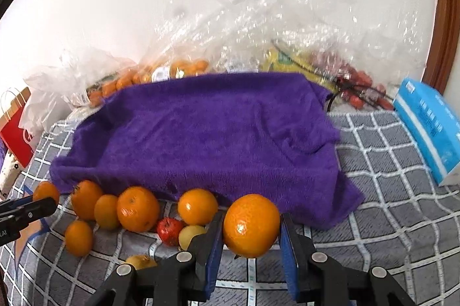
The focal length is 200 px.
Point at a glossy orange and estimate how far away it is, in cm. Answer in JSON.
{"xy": [252, 225], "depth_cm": 9.7}
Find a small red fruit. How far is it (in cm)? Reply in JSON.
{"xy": [170, 231], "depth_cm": 14.9}
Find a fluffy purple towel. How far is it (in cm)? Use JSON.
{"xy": [208, 139], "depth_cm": 23.9}
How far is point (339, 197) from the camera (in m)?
0.17
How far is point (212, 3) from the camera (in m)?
0.28
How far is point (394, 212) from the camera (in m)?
0.16
